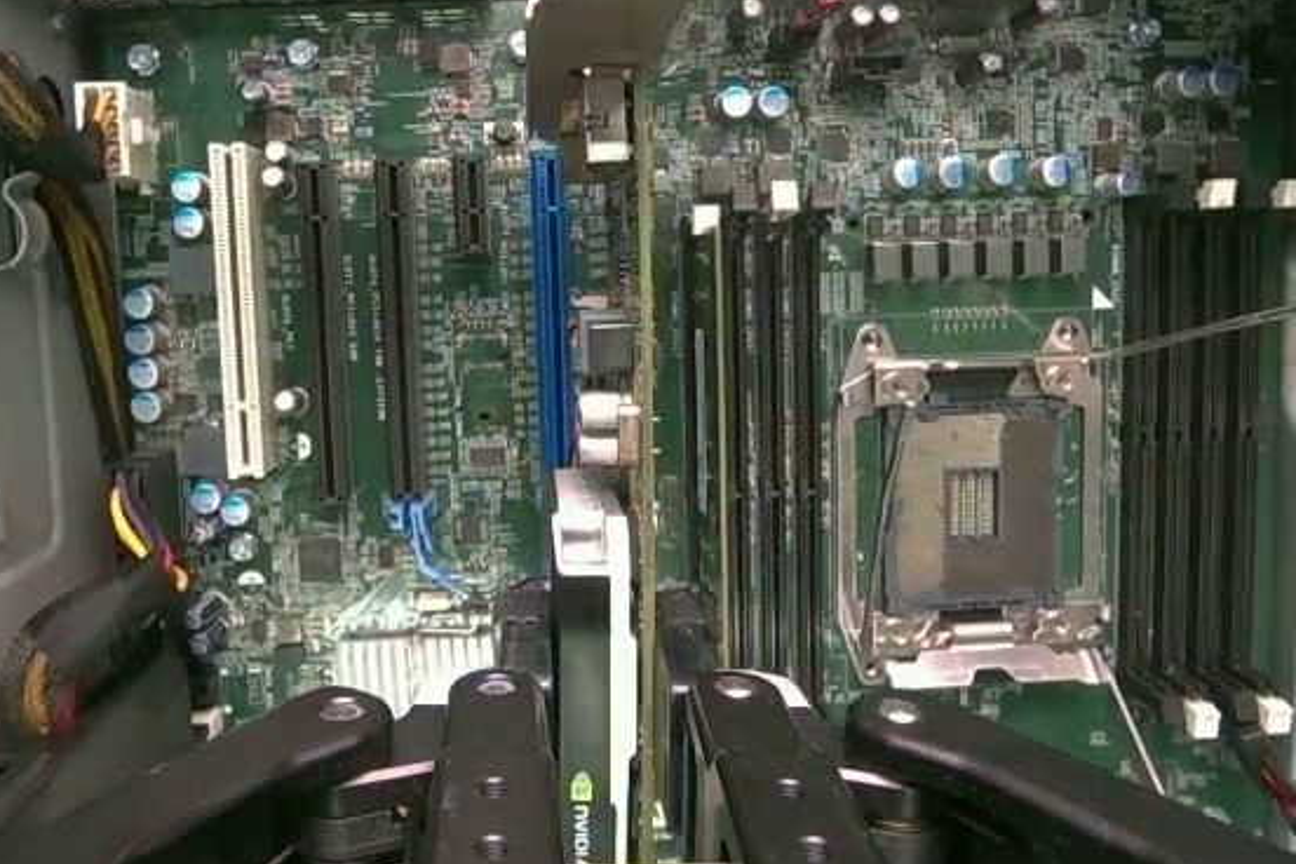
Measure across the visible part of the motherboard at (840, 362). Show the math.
Real size ≈ 30.8 cm
Endpoints: (130, 347), (1259, 372)
Size in pixels = sqrt((1259 - 130)^2 + (372 - 347)^2) = 1129 px
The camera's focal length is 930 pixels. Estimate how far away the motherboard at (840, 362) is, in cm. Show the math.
Distance from the camera = focal length * real size / size in pixels = 930 * 30.8 / 1129 = 25.4 cm
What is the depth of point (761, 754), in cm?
9.2
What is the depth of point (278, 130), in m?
0.243
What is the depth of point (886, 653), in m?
0.255
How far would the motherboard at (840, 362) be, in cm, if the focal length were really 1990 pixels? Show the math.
Distance from the camera = focal length * real size / size in pixels = 1990 * 30.8 / 1129 = 54.3 cm
